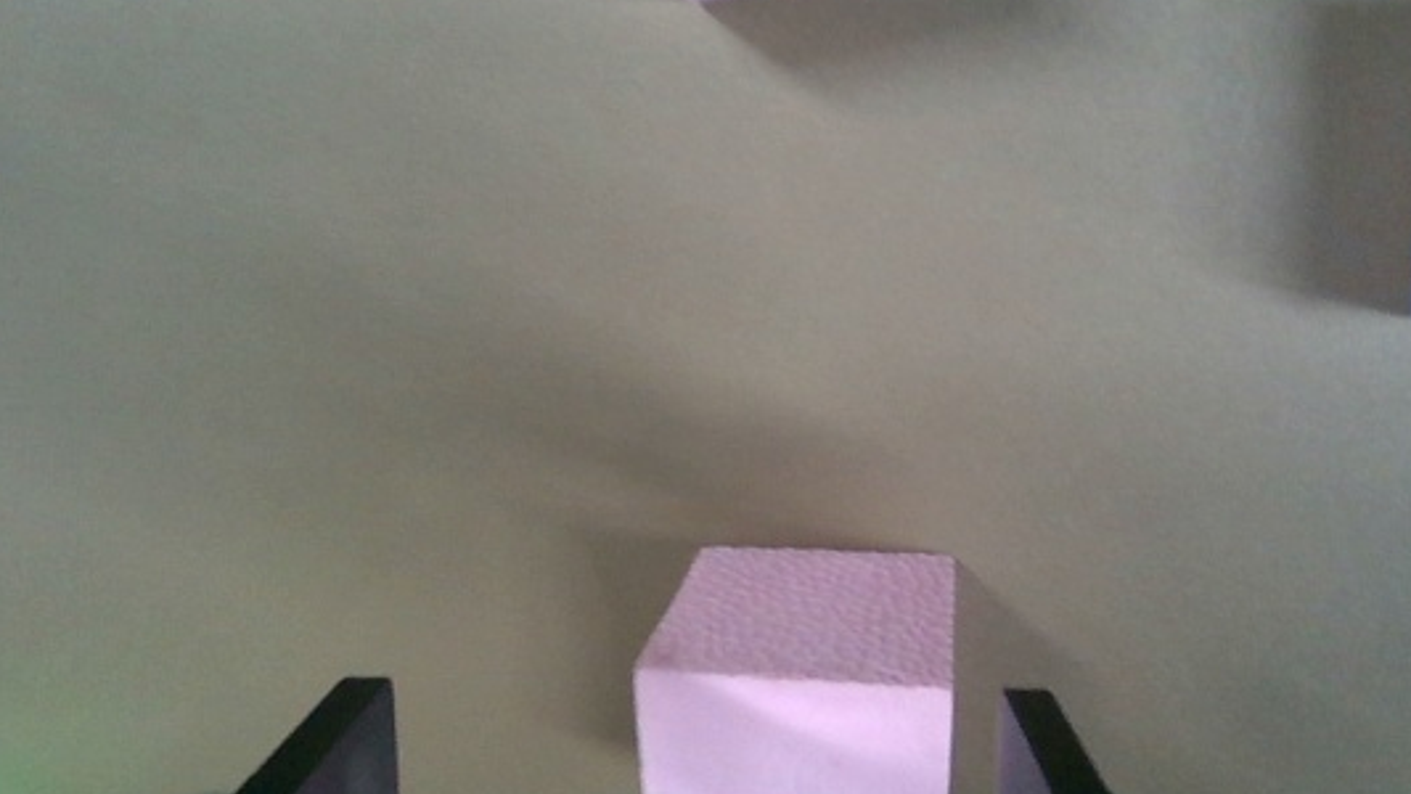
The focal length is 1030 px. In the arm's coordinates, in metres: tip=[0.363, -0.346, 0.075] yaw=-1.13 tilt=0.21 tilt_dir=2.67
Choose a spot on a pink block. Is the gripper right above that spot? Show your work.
Pink block: at (798, 665)
Where the gripper would land: (738, 637)
Error right in the image ≈ 0.012 m
Error up in the image ≈ -0.002 m
Image right, in the arm's axes = (cos(yaw), sin(yaw)) = (cos(-1.13), sin(-1.13)) = (0.427, -0.904)
Image up, in the arm's axes = (-sin(yaw), cos(yaw)) = (0.904, 0.427)
Move = error right × image right + error up × image up = 0.012 × (0.427, -0.904) + (-0.002) × (0.904, 0.427) = (0.003, -0.012) m
New position = tip + move = (0.363, -0.346) + (0.003, -0.012) = (0.366, -0.358) m
Distance to move = √(0.003² + (-0.012)²) = 0.012 m
Lined up (within 0.02 m)? 0.012 < 0.02, so yes
